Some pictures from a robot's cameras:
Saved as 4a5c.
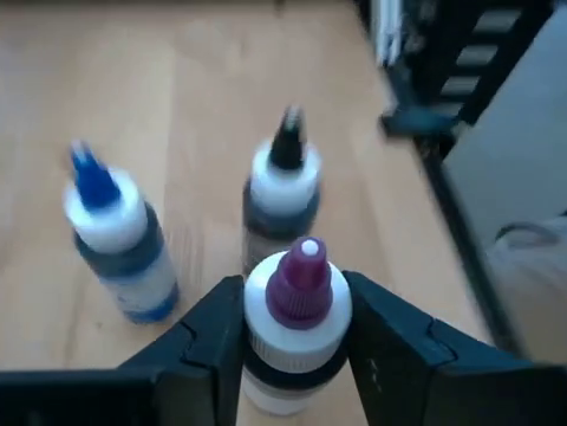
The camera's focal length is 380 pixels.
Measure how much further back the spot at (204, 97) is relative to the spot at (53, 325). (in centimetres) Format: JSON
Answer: {"estimate_cm": 11.5}
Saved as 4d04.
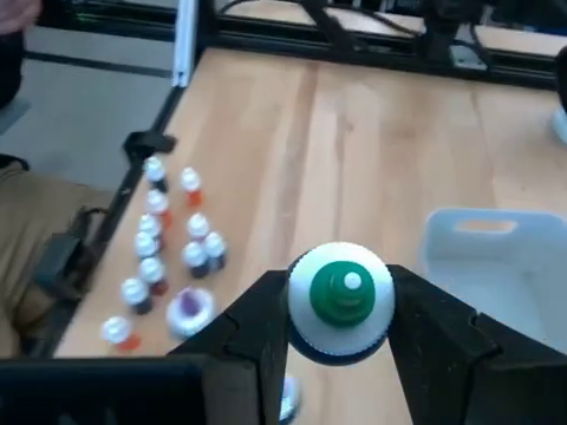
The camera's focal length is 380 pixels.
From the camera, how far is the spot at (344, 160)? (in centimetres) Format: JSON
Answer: {"estimate_cm": 48.2}
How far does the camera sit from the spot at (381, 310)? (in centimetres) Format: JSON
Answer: {"estimate_cm": 8.7}
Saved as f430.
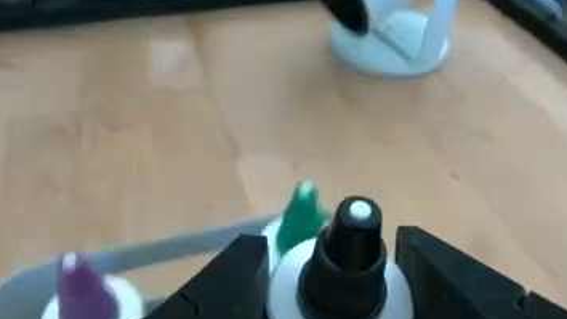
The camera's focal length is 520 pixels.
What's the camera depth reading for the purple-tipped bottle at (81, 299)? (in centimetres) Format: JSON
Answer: {"estimate_cm": 12.5}
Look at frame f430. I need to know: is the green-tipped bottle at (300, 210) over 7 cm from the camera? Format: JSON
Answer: {"estimate": true}
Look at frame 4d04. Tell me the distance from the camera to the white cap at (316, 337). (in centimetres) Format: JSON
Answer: {"estimate_cm": 8.7}
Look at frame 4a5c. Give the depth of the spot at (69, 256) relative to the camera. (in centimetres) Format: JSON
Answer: {"estimate_cm": 22.6}
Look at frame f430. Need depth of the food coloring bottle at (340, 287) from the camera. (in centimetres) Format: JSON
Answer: {"estimate_cm": 8.3}
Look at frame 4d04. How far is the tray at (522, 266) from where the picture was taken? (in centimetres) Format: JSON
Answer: {"estimate_cm": 37.7}
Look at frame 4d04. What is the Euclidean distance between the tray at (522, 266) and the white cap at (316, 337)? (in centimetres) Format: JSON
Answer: {"estimate_cm": 37.5}
